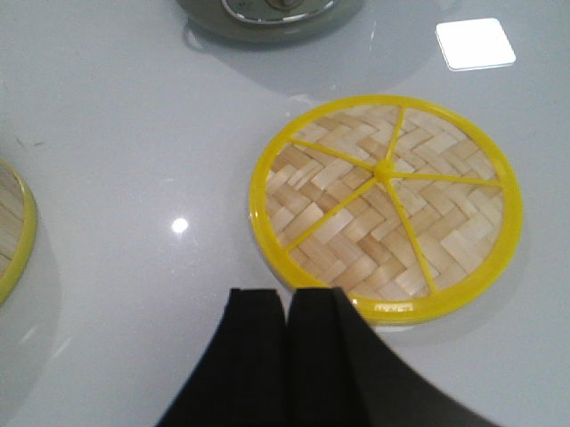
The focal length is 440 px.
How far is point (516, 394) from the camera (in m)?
0.301
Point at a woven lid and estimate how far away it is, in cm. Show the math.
Pixel: (385, 199)
Opposite edges: (264, 152), (509, 258)
Span in pixels = √((509 - 264)² + (258 - 152)²) = 267 px
Real span ≈ 21.5 cm
Depth = focal length × real span / span in pixels = 440 × 21.5 / 267 = 35.4 cm
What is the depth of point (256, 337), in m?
0.094
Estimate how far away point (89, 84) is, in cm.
48.8
